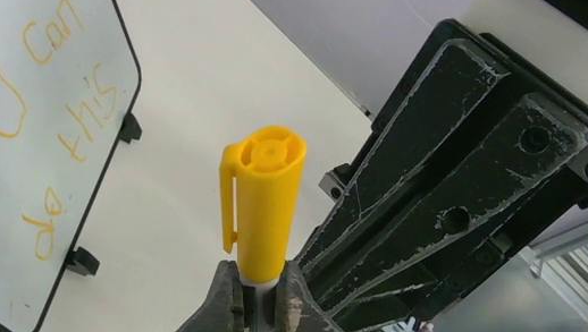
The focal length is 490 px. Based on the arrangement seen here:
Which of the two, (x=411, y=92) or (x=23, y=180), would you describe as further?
(x=23, y=180)

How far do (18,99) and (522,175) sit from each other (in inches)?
12.23

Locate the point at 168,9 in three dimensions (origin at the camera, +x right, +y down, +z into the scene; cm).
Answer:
(-16.5, -20.3, 64.8)

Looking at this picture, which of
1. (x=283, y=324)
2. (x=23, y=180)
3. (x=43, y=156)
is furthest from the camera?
(x=43, y=156)

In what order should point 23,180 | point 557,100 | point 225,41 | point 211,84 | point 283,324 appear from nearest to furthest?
point 283,324 < point 557,100 < point 23,180 < point 211,84 < point 225,41

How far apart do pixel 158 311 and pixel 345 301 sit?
1.045 ft

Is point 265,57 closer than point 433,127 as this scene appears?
No

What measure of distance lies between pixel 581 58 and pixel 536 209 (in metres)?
0.055

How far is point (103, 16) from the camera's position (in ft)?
1.424

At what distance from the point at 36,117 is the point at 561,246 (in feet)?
2.596

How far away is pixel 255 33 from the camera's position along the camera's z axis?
0.725 m

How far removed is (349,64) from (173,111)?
1.195ft

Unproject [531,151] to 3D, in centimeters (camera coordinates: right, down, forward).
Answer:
(7.0, -0.4, 14.9)

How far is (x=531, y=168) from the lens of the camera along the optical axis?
0.485 feet

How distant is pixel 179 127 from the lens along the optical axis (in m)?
0.556

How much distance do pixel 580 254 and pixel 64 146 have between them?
890 millimetres

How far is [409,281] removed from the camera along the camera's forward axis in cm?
18.0

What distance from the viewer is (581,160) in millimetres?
161

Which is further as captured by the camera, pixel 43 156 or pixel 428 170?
pixel 43 156

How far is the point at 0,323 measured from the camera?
0.310 m

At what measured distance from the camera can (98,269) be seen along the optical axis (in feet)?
1.377

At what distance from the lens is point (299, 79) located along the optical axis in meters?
0.725

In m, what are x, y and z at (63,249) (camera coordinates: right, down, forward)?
(-0.187, 0.068, 0.381)
